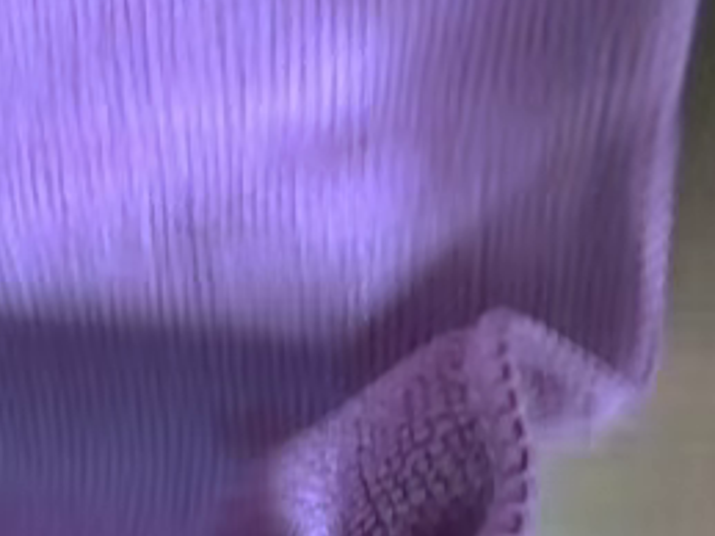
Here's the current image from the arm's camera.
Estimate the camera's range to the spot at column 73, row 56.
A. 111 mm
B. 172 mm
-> A
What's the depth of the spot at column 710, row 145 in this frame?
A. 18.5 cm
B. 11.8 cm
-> B
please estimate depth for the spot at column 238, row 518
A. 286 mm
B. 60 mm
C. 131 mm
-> C
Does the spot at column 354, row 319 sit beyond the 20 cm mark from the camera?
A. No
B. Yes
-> A
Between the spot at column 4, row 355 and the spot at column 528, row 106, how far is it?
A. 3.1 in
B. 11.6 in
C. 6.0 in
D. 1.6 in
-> A
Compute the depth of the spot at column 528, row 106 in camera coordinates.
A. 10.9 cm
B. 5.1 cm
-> A
